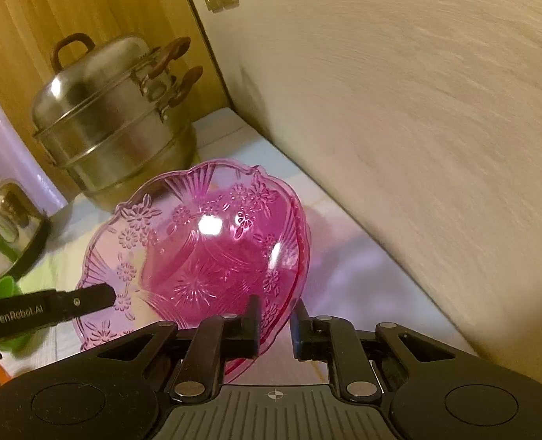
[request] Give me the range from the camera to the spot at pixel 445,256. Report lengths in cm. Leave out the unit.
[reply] 20.3
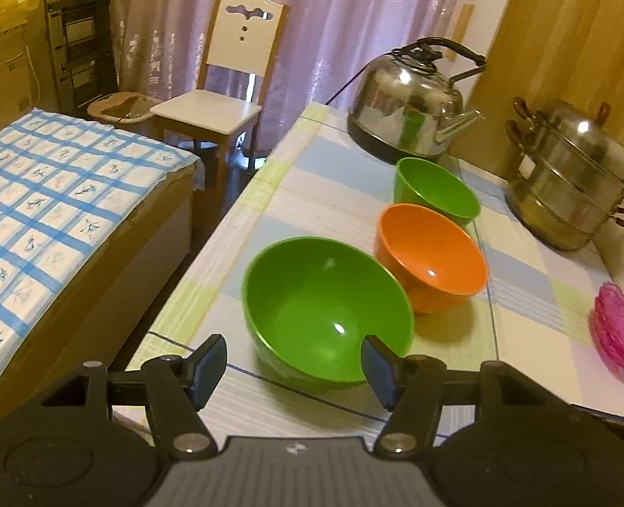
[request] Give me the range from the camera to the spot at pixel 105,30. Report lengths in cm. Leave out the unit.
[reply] 156.9
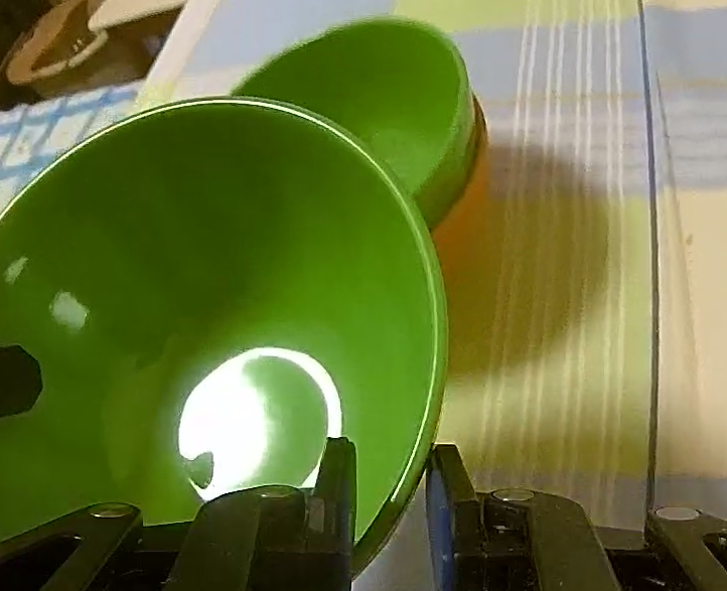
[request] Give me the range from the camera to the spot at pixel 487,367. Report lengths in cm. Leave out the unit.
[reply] 35.7
